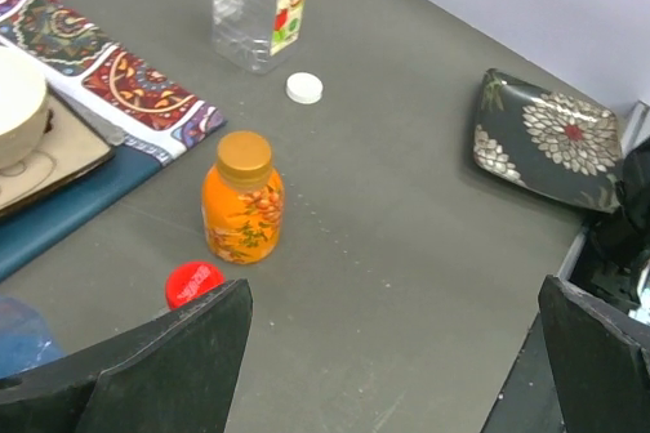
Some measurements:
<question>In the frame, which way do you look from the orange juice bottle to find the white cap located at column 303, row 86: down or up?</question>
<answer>Up</answer>
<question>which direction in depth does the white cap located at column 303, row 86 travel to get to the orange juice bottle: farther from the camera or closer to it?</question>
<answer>Closer</answer>
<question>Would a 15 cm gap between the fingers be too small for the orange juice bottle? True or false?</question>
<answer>False</answer>
